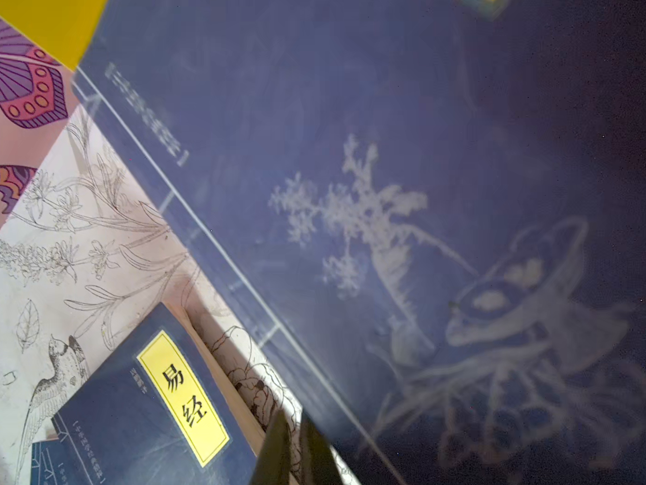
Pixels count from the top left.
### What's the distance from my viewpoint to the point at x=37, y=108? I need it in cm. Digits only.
36.5

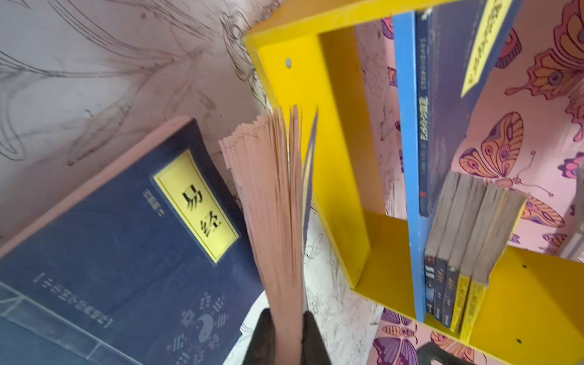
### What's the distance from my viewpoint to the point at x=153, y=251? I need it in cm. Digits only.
16.3

